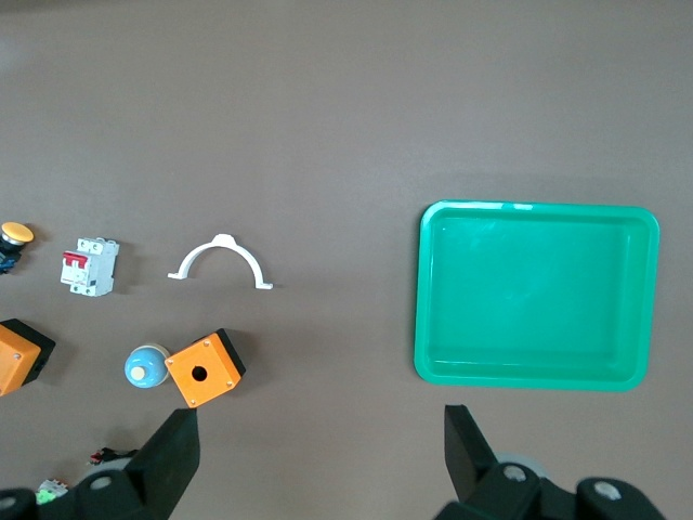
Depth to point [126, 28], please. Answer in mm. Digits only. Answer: 600
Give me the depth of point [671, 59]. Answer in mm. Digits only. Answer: 584
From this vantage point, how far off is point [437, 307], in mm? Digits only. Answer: 620
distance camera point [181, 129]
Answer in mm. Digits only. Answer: 610
